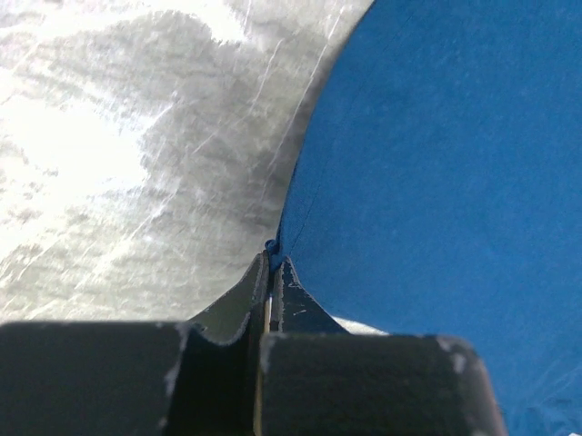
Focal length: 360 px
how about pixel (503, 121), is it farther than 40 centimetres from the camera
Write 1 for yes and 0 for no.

0

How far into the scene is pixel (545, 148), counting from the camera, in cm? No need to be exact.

24 centimetres

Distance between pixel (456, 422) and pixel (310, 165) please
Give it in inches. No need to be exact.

7 inches

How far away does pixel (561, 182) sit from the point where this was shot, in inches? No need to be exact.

10 inches

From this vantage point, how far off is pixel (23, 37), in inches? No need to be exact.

6 inches

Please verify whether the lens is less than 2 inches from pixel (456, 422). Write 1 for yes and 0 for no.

1

